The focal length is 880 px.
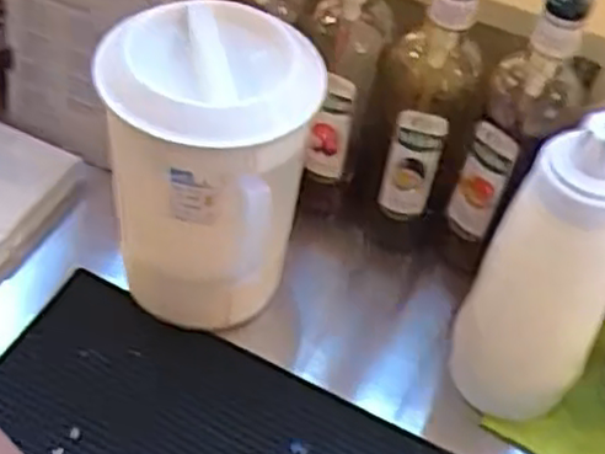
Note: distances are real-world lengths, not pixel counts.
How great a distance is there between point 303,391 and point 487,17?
0.34 meters

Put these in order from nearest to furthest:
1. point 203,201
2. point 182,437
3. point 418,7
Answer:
point 203,201 → point 182,437 → point 418,7

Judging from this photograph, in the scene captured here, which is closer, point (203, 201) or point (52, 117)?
point (203, 201)

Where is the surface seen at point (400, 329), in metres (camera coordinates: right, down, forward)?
(0.091, 0.096, 0.824)

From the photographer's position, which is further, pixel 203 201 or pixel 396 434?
pixel 396 434

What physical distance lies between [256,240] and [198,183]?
6.3cm

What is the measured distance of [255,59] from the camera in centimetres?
60.8

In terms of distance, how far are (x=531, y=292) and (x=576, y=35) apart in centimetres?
18.4

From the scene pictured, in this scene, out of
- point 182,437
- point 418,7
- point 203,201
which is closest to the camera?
point 203,201

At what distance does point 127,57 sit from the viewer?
58.4 cm

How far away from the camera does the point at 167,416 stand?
691 mm

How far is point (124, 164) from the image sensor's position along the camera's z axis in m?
0.61

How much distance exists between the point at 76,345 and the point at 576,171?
1.353 feet

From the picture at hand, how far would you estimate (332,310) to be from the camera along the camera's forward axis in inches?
33.55

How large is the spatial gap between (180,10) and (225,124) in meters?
0.11

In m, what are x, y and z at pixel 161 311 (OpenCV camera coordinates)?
(-0.117, 0.070, 0.722)

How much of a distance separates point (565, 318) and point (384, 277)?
9.05 inches

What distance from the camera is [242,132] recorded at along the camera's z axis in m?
0.56

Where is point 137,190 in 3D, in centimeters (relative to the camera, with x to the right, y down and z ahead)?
(-11.8, -2.6, 62.7)

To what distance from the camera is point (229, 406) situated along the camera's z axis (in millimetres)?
697

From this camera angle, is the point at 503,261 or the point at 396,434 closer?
the point at 503,261

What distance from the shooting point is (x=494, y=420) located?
2.304ft

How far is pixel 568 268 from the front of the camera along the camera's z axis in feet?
1.94
